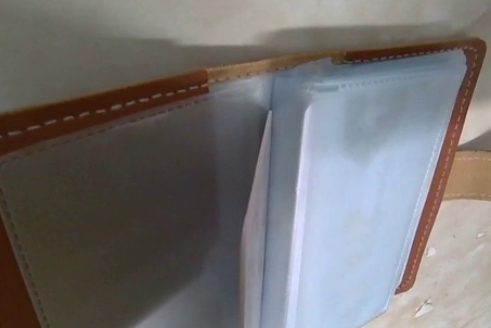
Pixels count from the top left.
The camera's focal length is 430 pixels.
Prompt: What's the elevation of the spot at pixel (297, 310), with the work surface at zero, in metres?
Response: The spot at pixel (297, 310) is 0.015 meters above the work surface.

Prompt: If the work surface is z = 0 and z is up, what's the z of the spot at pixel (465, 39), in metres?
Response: Measured up from the work surface, the spot at pixel (465, 39) is at 0.000 meters.

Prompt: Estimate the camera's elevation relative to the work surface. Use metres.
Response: The lens's height over the work surface is 0.091 meters.

